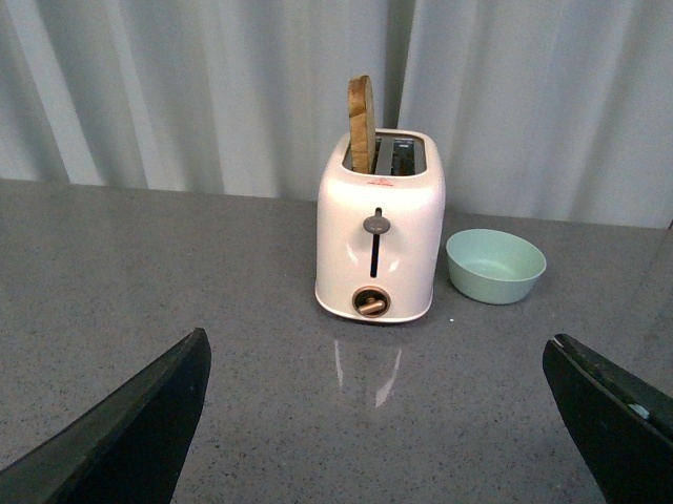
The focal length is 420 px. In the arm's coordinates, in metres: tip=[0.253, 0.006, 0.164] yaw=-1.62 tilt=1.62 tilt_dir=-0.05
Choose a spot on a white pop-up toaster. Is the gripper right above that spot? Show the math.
White pop-up toaster: pixel (379, 242)
Going straight down, the gripper lands: below the image
Error right in the image ≈ 0.034 m
Error up in the image ≈ 0.273 m
Image right, in the arm's axes = (cos(yaw), sin(yaw)) = (cos(-1.62), sin(-1.62)) = (-0.049, -0.999)
Image up, in the arm's axes = (-sin(yaw), cos(yaw)) = (0.999, -0.049)
Move = error right * image right + error up * image up = 0.034 * (-0.049, -0.999) + 0.273 * (0.999, -0.049) = (0.271, -0.047) m
New position = tip + move = (0.253, 0.006) + (0.271, -0.047) = (0.524, -0.041) m
Distance to move = sqrt(0.271^2 + (-0.047)^2) = 0.275 m
Lined up (within 0.02 m)? 0.275 >= 0.02, so no
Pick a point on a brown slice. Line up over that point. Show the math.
Brown slice: pixel (363, 120)
Going straight down, the gripper lands: below the image
Error right in the image ≈ 0.019 m
Error up in the image ≈ 0.354 m
Image right, in the arm's axes = (cos(yaw), sin(yaw)) = (cos(-1.62), sin(-1.62)) = (-0.049, -0.999)
Image up, in the arm's axes = (-sin(yaw), cos(yaw)) = (0.999, -0.049)
Move = error right * image right + error up * image up = 0.019 * (-0.049, -0.999) + 0.354 * (0.999, -0.049) = (0.353, -0.036) m
New position = tip + move = (0.253, 0.006) + (0.353, -0.036) = (0.606, -0.030) m
Distance to move = sqrt(0.353^2 + (-0.036)^2) = 0.355 m
Lined up before moving (within 0.02 m)? 0.355 >= 0.02, so no
